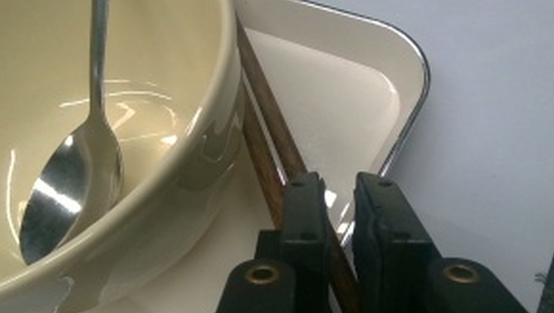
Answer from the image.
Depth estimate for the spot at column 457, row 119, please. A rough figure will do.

15 cm

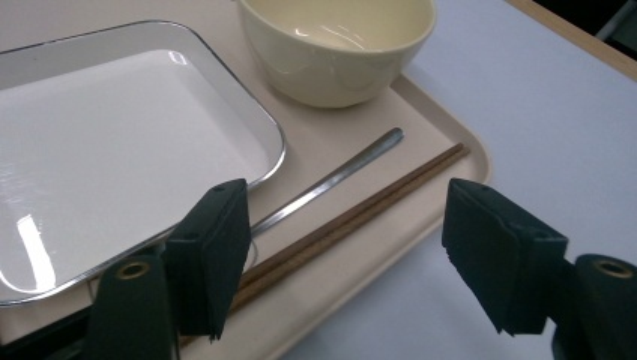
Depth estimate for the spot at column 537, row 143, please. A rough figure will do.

25 cm

